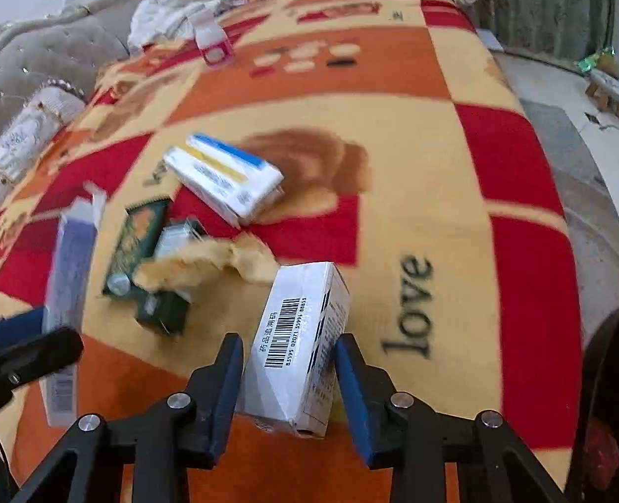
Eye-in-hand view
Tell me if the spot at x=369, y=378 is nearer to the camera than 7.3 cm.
No.
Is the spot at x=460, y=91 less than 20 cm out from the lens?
No.
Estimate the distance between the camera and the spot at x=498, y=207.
Around 16.6 cm.
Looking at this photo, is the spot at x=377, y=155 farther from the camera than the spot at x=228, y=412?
Yes.
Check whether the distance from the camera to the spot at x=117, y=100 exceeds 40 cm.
Yes.
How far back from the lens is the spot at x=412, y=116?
Around 23.0 cm.
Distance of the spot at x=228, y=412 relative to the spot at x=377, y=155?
Around 19.2 cm.
